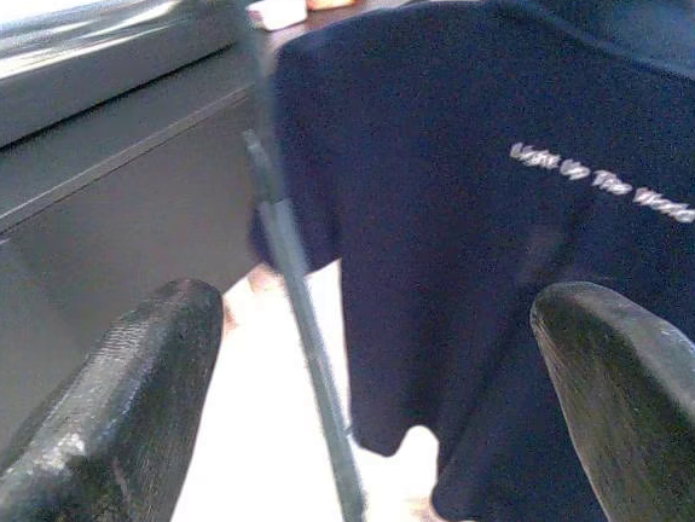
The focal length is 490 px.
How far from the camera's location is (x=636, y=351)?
0.070 m

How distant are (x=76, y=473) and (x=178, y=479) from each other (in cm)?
2.4

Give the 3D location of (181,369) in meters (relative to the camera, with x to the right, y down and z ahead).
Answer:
(-0.025, 0.017, 0.075)

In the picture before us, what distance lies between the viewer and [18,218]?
1.840 feet

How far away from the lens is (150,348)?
69 millimetres

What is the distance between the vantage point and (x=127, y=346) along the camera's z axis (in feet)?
0.223

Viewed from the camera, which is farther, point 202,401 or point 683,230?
point 683,230

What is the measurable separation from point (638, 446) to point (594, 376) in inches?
0.55

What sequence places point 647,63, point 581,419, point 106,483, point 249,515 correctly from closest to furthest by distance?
point 106,483, point 581,419, point 647,63, point 249,515

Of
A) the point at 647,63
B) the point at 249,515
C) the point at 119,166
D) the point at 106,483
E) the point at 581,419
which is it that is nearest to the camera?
the point at 106,483

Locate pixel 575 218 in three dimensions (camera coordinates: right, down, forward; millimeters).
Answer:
(143, -27, 306)

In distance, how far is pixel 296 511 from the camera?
827 mm

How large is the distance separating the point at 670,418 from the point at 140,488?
69mm

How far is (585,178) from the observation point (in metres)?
0.294

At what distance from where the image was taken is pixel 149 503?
0.065 metres

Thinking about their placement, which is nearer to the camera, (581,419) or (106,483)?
(106,483)

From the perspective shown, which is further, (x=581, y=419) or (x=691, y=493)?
(x=581, y=419)

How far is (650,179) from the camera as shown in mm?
277

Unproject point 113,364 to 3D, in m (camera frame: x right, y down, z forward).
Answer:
(-0.031, 0.014, 0.065)

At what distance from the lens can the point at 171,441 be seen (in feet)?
0.232

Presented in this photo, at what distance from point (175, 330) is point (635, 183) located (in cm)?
28.8
